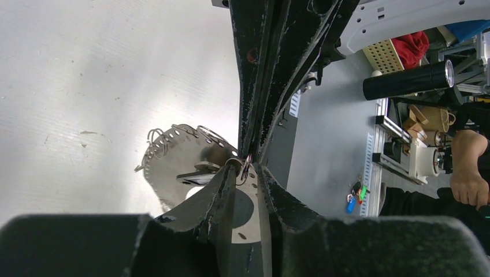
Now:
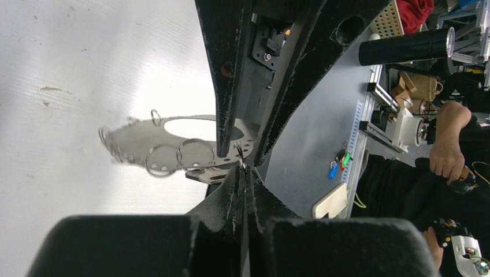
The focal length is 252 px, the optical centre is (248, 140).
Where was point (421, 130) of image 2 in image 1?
[437, 159]
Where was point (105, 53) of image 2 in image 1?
[134, 100]
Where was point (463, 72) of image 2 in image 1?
[473, 102]
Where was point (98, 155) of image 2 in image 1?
[125, 191]
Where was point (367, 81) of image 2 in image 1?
[374, 114]
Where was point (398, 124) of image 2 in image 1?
[413, 155]
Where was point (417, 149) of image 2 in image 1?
[437, 180]
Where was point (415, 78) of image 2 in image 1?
[425, 110]
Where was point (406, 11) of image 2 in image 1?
[403, 49]
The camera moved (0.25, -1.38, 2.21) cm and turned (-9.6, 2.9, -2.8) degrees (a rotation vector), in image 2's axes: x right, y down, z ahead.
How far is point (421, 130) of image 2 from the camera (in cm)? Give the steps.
In image 1: (437, 159)
Lens distortion: small
Corrected for the turn = (437, 159) rotated by (9.6, -2.9, 2.8) degrees = (417, 125)
Disparity in y = 125 - 130 = -5 px, too small to triangulate
Depth ≈ 92.2 cm
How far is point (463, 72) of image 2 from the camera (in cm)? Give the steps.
In image 1: (473, 102)
Lens distortion: small
Corrected for the turn = (473, 102) rotated by (9.6, -2.9, 2.8) degrees = (461, 71)
Disparity in x = 461 - 463 = -2 px, too small to triangulate
Depth ≈ 284.5 cm
